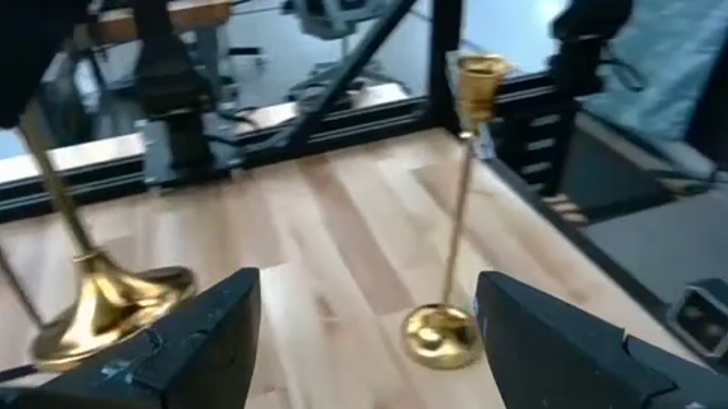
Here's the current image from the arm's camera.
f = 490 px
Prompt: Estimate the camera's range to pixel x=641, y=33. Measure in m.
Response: About 2.906 m from the camera.

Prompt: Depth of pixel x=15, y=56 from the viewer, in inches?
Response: 5.7 in from the camera.

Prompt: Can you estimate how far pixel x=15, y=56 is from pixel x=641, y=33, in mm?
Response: I get 3372 mm.

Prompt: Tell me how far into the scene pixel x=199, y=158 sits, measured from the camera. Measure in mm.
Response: The camera is 657 mm from pixel x=199, y=158.

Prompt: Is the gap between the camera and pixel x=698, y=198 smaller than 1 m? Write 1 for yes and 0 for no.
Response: 0

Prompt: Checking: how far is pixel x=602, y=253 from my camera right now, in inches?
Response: Maybe 19.7 in.

